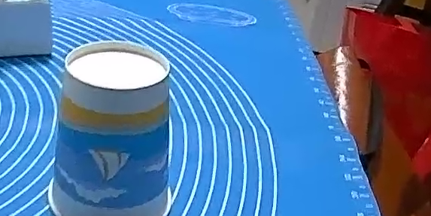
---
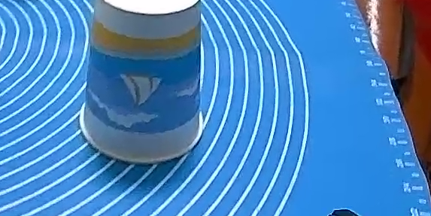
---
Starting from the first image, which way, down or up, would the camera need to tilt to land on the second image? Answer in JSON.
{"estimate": "down"}
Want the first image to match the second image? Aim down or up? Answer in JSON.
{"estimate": "down"}
